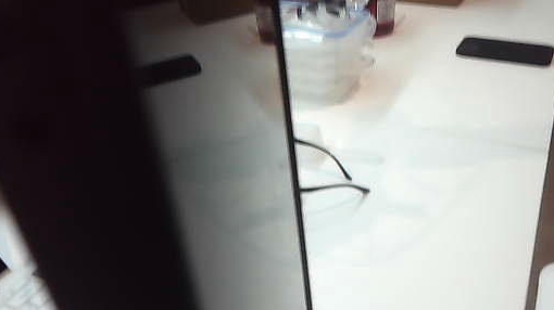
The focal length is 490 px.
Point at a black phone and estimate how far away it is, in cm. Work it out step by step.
Location: (475, 48)
Endpoints: (460, 45), (552, 56)
Apparent size = √((552 - 460)² + (56 - 45)²) = 93 px
Real size ≈ 16.1 cm
Distance = focal length · real size / apparent size = 490 · 16.1 / 93 = 84.8 cm
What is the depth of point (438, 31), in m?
1.021
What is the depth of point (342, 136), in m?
0.700
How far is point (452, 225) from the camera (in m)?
0.538
